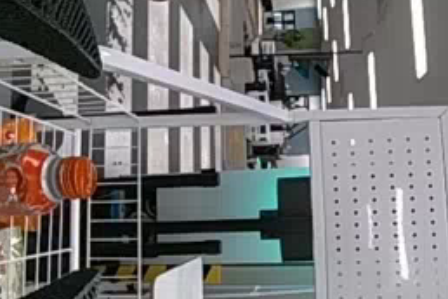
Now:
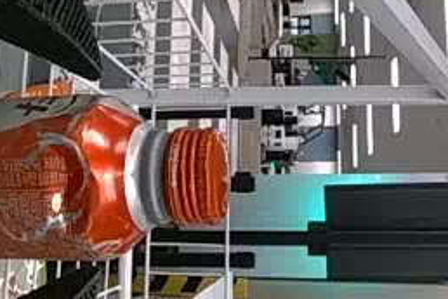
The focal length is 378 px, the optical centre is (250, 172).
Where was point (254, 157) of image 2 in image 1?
[239, 152]
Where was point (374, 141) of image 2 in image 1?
hidden
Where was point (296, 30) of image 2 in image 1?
[280, 25]
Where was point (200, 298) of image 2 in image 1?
[163, 279]
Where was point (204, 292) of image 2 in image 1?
[167, 274]
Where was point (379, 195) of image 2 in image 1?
hidden
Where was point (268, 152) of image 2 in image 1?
[254, 146]
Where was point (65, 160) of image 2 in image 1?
[15, 173]
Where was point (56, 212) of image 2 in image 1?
[13, 194]
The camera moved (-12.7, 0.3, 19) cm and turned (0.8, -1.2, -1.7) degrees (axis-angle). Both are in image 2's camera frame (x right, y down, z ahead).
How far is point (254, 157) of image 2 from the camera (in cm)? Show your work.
Same point in image 1: (239, 152)
Lens distortion: small
Corrected for the turn = (239, 152) rotated by (-0.8, 1.2, 1.7) degrees = (247, 157)
Disparity in x = 247 - 254 = -7 px, too small to triangulate
Depth by eye ≈ 717.6 cm
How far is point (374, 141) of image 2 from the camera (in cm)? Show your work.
Same point in image 1: hidden, so can't triangulate
Depth by eye ≈ 692.1 cm
